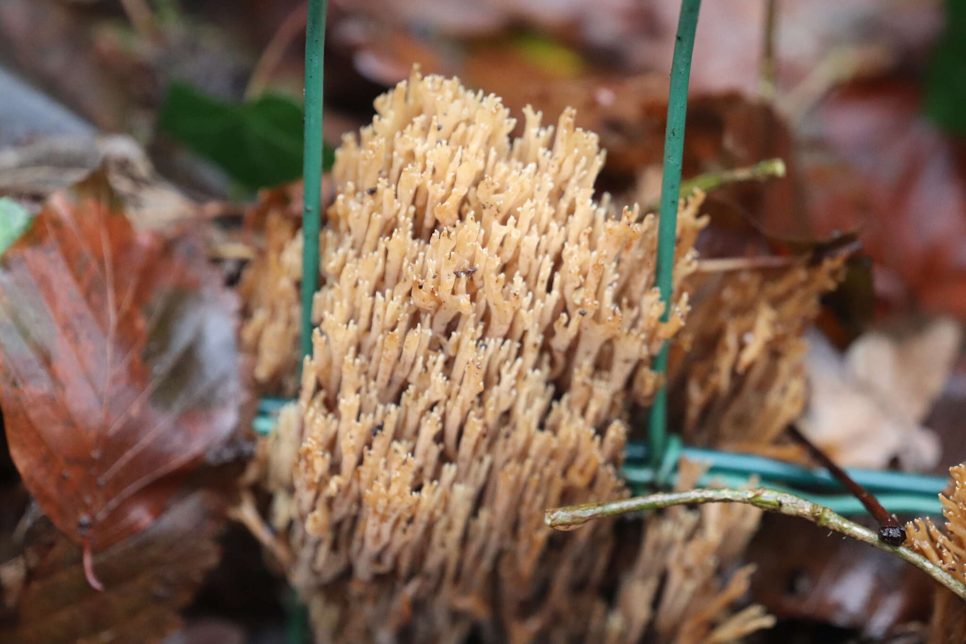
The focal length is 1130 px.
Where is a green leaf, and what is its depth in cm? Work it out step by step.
Pixel: (239, 133)
Endpoints: (162, 108), (330, 164)
Apparent size = √((330 - 162)² + (164 - 108)²) = 177 px
Actual size ≈ 2.8 cm
Depth = focal length · actual size / apparent size = 1130 · 2.8 / 177 = 17.9 cm
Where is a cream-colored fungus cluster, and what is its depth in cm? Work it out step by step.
Pixel: (748, 352)
Endpoints: (711, 443), (782, 267)
Apparent size = √((782 - 711)² + (443 - 267)²) = 190 px
Actual size ≈ 2.7 cm
Depth = focal length · actual size / apparent size = 1130 · 2.7 / 190 = 16.1 cm
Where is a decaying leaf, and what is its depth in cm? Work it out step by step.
Pixel: (879, 396)
Endpoints: (819, 444), (960, 328)
Apparent size = √((960 - 819)² + (444 - 328)²) = 183 px
Actual size ≈ 3.4 cm
Depth = focal length · actual size / apparent size = 1130 · 3.4 / 183 = 21.0 cm
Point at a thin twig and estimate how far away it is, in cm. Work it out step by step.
Pixel: (730, 178)
Endpoints: (647, 208), (783, 164)
Apparent size = √((783 - 647)² + (208 - 164)²) = 143 px
Actual size ≈ 2.0 cm
Depth = focal length · actual size / apparent size = 1130 · 2.0 / 143 = 15.8 cm
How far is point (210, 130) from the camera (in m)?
0.18
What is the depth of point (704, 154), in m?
0.19
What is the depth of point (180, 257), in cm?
16.3
